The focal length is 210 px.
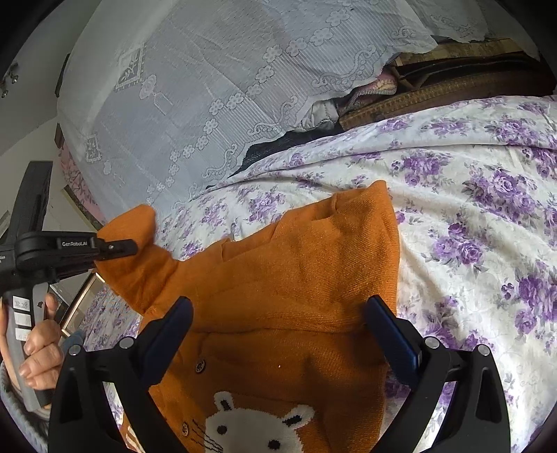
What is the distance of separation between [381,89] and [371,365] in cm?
49.9

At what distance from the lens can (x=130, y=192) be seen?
739 mm

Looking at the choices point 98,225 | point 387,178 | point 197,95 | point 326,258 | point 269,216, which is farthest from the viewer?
point 98,225

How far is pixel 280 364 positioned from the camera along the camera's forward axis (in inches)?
4.73

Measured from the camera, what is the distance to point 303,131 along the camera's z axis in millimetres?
491

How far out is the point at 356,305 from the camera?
0.12m

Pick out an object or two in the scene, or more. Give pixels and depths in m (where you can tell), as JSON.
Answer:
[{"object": "purple-flowered bed", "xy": [480, 223]}, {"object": "orange cardigan", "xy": [296, 275], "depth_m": 0.172}]

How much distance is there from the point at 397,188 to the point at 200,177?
0.62 m

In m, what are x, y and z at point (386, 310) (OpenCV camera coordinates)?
(0.051, 0.035, 0.090)

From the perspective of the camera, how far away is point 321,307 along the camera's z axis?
0.13 metres

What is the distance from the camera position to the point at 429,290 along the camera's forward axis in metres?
0.11

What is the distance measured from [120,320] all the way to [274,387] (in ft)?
1.38

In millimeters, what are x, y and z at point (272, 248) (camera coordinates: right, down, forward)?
(-7, 12, 215)

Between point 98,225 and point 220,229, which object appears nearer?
point 220,229

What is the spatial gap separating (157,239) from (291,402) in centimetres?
65.7

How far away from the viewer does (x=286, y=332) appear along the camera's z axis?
13.6 centimetres

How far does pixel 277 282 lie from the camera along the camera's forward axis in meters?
0.18

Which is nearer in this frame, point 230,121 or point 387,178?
point 387,178
